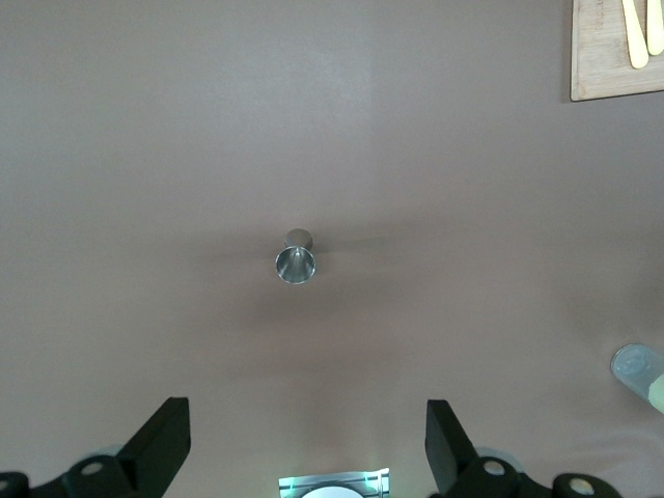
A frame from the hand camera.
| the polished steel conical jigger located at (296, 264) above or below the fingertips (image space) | above |
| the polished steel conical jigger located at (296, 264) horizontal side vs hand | left |
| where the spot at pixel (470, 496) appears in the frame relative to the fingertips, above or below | below |
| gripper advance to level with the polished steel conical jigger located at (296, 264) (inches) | 14.0 |
